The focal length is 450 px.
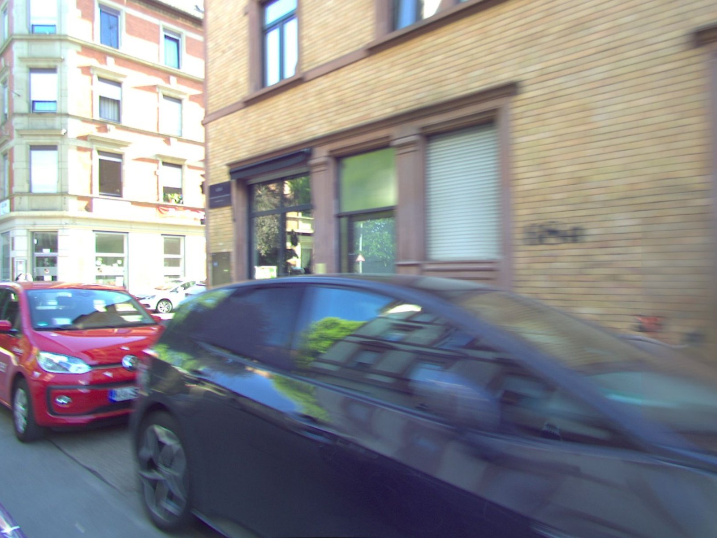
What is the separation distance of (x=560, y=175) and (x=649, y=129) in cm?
91

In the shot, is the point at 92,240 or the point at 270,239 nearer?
the point at 270,239

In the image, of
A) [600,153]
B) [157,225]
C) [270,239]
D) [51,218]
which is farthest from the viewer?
[157,225]

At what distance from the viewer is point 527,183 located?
5.59 m

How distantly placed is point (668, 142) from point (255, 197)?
7051 mm

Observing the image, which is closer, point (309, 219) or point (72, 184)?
point (309, 219)

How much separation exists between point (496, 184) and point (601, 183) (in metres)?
1.24

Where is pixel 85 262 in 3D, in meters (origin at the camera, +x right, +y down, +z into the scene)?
(-12.52, -0.29, 19.73)

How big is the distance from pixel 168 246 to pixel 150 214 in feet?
17.3

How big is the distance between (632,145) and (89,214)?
21438 millimetres

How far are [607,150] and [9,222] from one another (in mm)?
23511

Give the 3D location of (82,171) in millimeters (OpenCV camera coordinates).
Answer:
(-12664, -4327, 19688)

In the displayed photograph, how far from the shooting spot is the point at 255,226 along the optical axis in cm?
933

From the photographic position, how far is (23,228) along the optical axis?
62.3ft

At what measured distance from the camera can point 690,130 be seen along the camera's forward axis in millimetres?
4575

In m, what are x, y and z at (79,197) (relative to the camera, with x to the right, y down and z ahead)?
(-12.69, -3.17, 19.49)

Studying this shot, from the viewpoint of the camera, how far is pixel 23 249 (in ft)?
62.4

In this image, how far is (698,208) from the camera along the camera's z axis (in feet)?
15.1

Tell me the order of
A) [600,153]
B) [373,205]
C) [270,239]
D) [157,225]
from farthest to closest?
[157,225] > [270,239] > [373,205] > [600,153]

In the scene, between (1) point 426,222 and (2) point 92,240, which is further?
(2) point 92,240

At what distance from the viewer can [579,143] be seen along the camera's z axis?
5.30 meters

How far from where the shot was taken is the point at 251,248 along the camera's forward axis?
9135 mm

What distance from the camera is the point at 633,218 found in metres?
4.92
